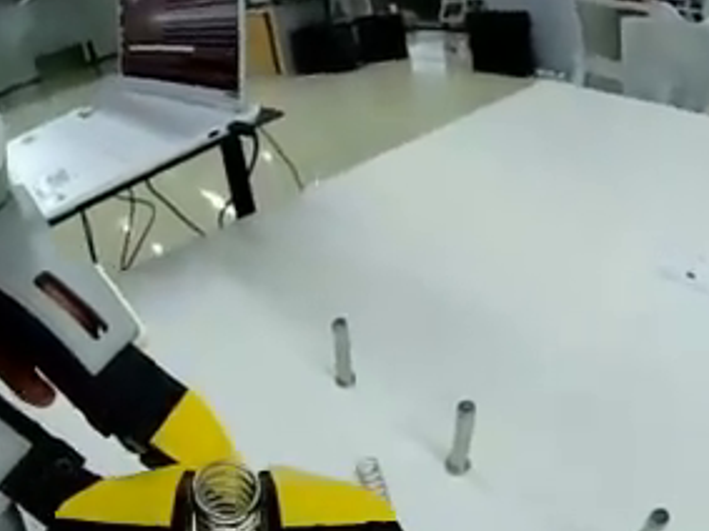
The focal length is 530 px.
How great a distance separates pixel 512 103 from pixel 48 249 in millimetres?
995

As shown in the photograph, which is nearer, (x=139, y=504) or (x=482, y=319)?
(x=139, y=504)

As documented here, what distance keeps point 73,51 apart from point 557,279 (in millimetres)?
5964

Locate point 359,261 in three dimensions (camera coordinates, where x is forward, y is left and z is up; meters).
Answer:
(0.554, -0.006, 0.004)

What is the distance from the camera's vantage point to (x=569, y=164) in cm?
72.0

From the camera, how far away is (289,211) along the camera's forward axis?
2.198 feet

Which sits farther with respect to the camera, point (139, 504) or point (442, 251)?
point (442, 251)

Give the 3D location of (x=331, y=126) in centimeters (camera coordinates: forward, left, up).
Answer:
(351.7, 13.1, 93.5)

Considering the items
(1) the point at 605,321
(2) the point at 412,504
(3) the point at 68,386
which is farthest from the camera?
(1) the point at 605,321

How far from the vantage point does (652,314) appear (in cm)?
43.2

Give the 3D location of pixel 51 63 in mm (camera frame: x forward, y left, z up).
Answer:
(4822, 3224, 2251)

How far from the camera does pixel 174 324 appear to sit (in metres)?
0.483

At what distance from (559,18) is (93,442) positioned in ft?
15.367

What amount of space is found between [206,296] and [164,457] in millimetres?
398

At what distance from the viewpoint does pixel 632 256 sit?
509 mm

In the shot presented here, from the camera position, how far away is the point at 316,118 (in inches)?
147.24

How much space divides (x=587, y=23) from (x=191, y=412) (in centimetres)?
239.5

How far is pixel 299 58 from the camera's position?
192.55 inches

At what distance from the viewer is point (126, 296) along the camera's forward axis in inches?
20.80

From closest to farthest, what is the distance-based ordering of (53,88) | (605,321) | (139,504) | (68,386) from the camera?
(139,504) < (68,386) < (605,321) < (53,88)

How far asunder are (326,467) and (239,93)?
38.2 centimetres

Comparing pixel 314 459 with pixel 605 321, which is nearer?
pixel 314 459

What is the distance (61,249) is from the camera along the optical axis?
5.49 inches
